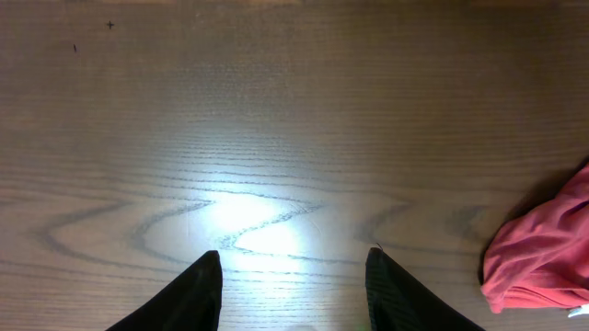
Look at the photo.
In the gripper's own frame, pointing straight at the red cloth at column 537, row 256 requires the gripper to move down.
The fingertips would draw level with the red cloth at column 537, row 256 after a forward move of 0.149 meters.
